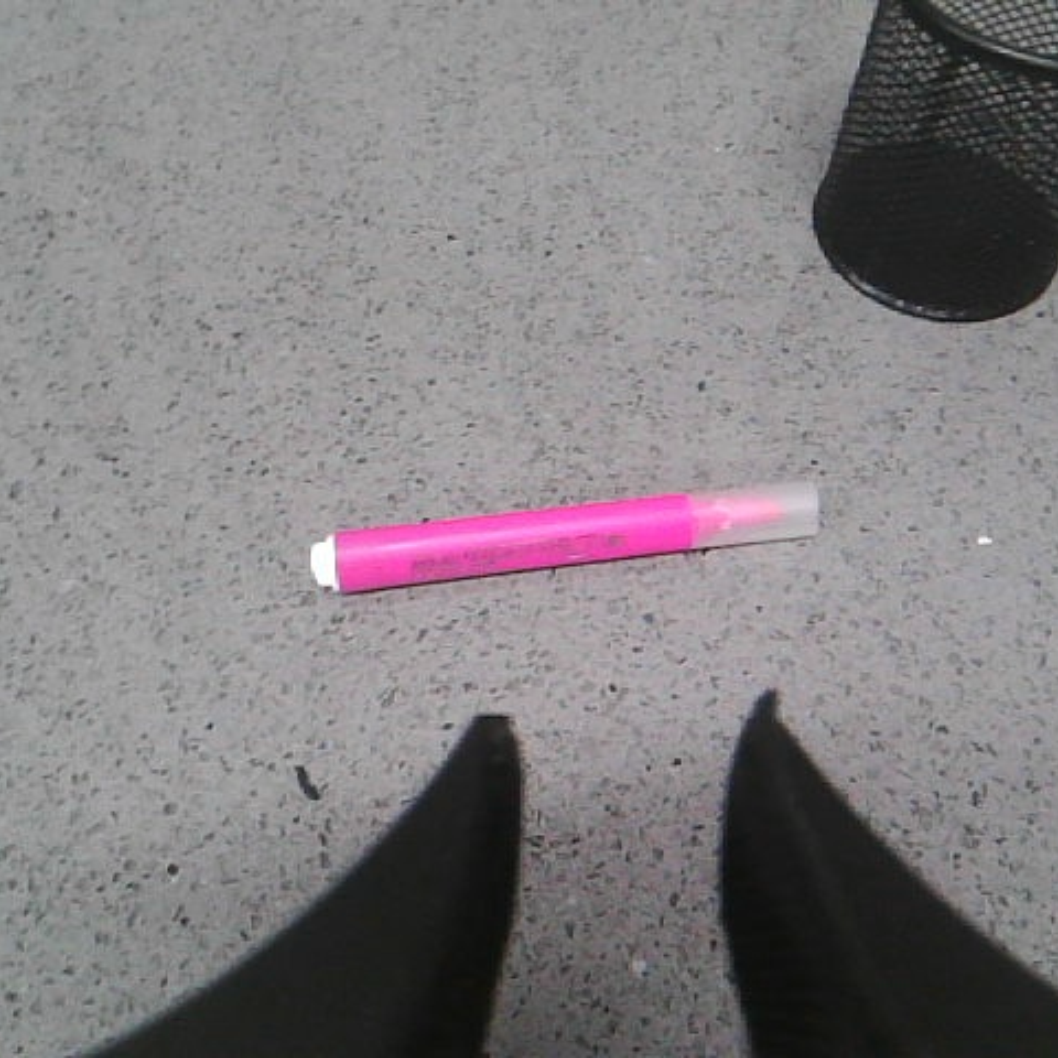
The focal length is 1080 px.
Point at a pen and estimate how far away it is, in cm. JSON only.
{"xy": [391, 556], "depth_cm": 27.4}
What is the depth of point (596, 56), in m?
0.405
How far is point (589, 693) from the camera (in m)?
0.273
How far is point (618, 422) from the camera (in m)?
0.317
